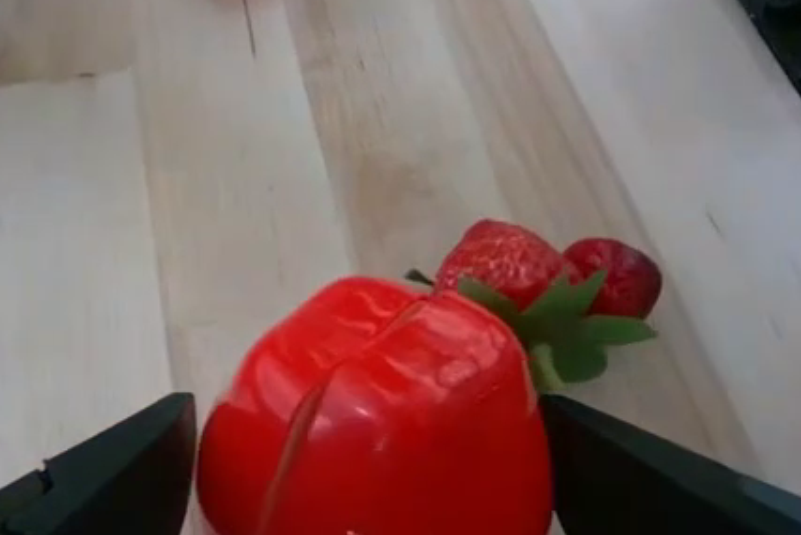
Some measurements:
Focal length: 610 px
### Distance, please: fingertips to the red pepper at (376, 462). A rough figure will do. Tell me briefly.
I estimate 31 mm.

